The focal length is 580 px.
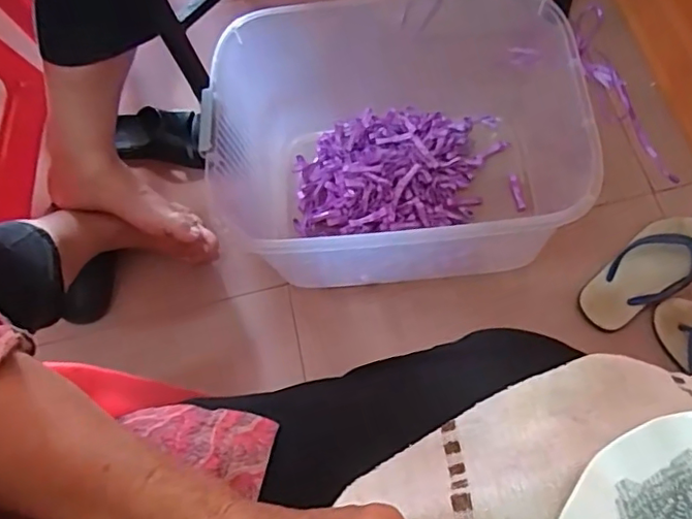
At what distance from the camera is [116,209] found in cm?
82.4

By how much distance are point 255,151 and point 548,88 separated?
48.5cm

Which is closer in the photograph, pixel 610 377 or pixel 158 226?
pixel 610 377

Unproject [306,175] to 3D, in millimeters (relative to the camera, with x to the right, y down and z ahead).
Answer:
(-63, -137, 942)

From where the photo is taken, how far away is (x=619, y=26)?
967 mm

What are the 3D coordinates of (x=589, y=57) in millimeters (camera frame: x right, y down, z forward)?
(423, -353, 959)

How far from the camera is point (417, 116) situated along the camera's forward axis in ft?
3.095

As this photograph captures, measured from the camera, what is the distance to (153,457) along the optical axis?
30.5cm

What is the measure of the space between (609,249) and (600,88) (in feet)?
0.971

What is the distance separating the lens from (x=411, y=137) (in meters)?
0.926

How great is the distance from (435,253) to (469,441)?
495 millimetres

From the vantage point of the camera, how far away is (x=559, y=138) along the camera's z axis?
908 millimetres

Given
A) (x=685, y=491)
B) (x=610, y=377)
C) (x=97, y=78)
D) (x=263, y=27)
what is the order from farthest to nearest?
(x=263, y=27) > (x=97, y=78) > (x=610, y=377) > (x=685, y=491)

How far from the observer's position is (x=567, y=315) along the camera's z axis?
834mm

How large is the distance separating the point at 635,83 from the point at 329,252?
68.1cm

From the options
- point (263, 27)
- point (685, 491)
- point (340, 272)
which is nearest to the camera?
point (685, 491)

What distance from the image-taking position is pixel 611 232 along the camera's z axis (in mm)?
861

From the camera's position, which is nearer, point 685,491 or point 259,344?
point 685,491

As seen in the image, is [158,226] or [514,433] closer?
[514,433]

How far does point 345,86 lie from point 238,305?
0.388 meters

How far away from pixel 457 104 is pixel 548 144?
167 millimetres

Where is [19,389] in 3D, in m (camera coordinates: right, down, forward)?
(-0.165, 0.066, 0.314)

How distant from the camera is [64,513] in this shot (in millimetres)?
300
